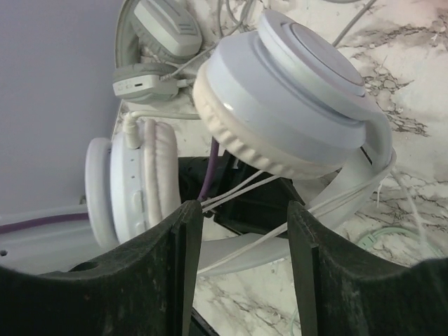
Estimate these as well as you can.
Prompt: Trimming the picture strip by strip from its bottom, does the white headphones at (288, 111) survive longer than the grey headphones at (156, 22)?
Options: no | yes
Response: no

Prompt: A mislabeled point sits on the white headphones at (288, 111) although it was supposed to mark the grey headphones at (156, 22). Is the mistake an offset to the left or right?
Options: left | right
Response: right

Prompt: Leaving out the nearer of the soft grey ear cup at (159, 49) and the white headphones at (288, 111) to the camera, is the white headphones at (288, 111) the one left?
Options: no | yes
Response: no

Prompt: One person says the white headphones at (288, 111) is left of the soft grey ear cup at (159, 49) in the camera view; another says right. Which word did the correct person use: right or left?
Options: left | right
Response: right

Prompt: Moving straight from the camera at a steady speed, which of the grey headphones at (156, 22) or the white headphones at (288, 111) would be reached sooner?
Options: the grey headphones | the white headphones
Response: the white headphones

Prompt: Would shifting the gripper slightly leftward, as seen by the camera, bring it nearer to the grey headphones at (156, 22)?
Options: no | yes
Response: yes

